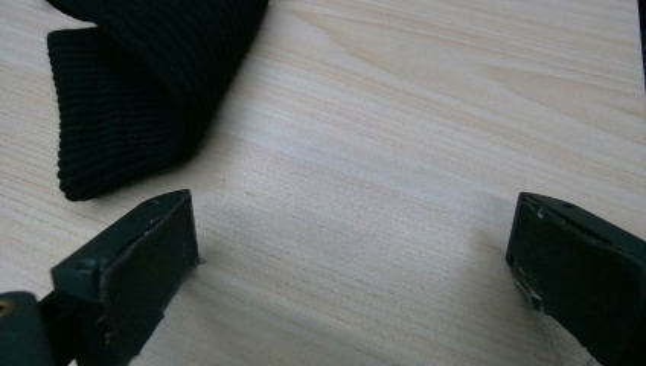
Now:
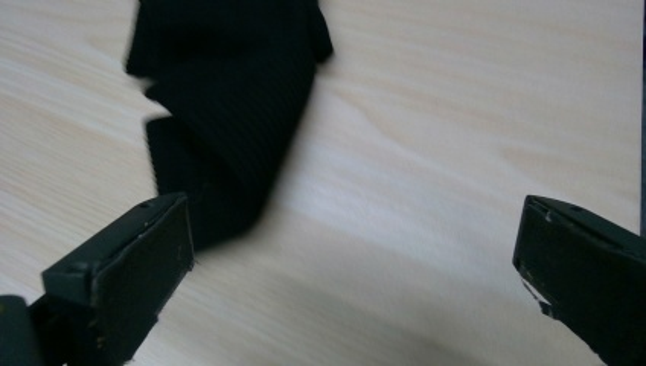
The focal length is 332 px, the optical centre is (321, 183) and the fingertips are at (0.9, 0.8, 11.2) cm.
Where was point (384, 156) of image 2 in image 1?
[353, 78]
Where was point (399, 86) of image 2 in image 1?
[370, 6]
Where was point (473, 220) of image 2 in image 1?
[460, 143]
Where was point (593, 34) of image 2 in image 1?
out of view
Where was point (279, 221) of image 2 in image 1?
[221, 151]
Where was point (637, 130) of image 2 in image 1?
[637, 46]
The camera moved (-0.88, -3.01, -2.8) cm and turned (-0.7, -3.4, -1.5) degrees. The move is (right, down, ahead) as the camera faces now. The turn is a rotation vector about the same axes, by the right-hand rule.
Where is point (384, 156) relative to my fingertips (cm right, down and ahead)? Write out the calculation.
In image 1: (353, 78)
Lens distortion: small
Corrected for the turn = (353, 78) rotated by (0.7, 3.4, 1.5) degrees = (376, 74)
Parallax in y = 74 - 156 = -82 px
Pixels from centre = 74 - 183 = -109 px
Depth = (focal length · move down - pixels from centre · move ahead) / parallax = (332 · (-3.01) - (-109) · (-2.8)) / (-82) = (-999.32 - 305.2) / (-82) = -1304.52 / (-82) = 15.9 cm
Right of the camera = (x - centre x) · depth / focal length = (384 - 321) · 15.9 / 332 = 3.0 cm
Down from the camera = (y - centre y) · depth / focal length = (156 - 183) · 15.9 / 332 = -1.3 cm
Offset = (right, down, depth) - fingertips = (3.0, -1.3, 15.9) - (0.9, 0.8, 11.2) = (2.1, -2.1, 4.7) cm
Between the fingers? no
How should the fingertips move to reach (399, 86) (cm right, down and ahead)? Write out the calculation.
In image 1: (370, 6)
Lens distortion: small
Corrected for the turn = (370, 6) rotated by (0.7, 3.4, 1.5) degrees = (396, 0)
Parallax in y = 0 - 86 = -86 px
Pixels from centre = 0 - 183 = -183 px
Depth = (focal length · move down - pixels from centre · move ahead) / parallax = (332 · (-3.01) - (-183) · (-2.8)) / (-86) = (-999.32 - 512.4) / (-86) = -1511.72 / (-86) = 17.6 cm
Right of the camera = (x - centre x) · depth / focal length = (399 - 321) · 17.6 / 332 = 4.1 cm
Down from the camera = (y - centre y) · depth / focal length = (86 - 183) · 17.6 / 332 = -5.1 cm
Offset = (right, down, depth) - fingertips = (4.1, -5.1, 17.6) - (0.9, 0.8, 11.2) = (3.2, -5.9, 6.4) cm
Between the fingers? no
